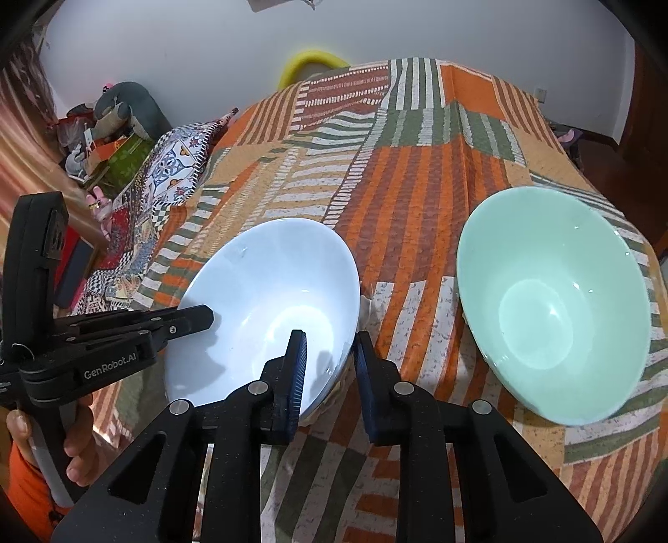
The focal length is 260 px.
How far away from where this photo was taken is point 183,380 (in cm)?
13.9

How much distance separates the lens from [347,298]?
4.94 inches

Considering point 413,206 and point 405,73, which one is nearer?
point 413,206

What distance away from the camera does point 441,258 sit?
15.5cm

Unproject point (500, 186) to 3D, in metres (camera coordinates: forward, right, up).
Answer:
(0.186, 0.158, 0.083)

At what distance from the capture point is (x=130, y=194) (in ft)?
1.96

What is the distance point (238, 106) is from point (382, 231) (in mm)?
1374

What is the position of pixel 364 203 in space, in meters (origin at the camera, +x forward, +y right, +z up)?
(0.222, 0.033, 0.066)

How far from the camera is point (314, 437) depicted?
0.398ft

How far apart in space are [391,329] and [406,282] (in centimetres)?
3.3

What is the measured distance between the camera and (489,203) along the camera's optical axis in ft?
0.41

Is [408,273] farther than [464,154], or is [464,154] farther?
[464,154]

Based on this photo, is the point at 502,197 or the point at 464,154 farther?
the point at 464,154

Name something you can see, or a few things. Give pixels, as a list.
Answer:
- green bowl (551,309)

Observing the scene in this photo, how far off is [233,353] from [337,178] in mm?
201

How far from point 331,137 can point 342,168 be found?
94 millimetres

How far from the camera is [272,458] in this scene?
0.403 ft

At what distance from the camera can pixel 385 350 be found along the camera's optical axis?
140 mm
